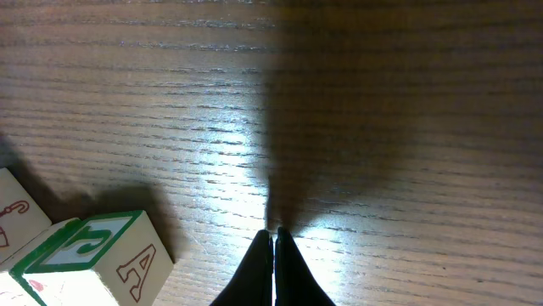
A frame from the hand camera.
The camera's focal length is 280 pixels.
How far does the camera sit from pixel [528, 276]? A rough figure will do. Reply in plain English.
Pixel [528, 276] appears at a camera distance of 0.09 m.

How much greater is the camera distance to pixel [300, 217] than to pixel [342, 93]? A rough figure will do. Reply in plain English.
The camera's distance to pixel [300, 217] is greater than its distance to pixel [342, 93] by 0.02 m.

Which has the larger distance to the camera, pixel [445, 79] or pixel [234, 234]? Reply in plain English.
When pixel [445, 79] and pixel [234, 234] are compared by camera distance, the farther is pixel [234, 234].

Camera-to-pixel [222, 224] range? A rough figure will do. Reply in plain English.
From the lens, pixel [222, 224] is about 0.10 m away.

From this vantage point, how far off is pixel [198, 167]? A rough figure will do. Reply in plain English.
Pixel [198, 167] appears at a camera distance of 0.09 m.

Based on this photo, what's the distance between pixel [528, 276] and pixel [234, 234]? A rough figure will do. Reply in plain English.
The distance of pixel [528, 276] from pixel [234, 234] is about 0.10 m.

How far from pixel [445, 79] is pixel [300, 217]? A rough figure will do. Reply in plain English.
Pixel [300, 217] and pixel [445, 79] sit about 0.06 m from each other.

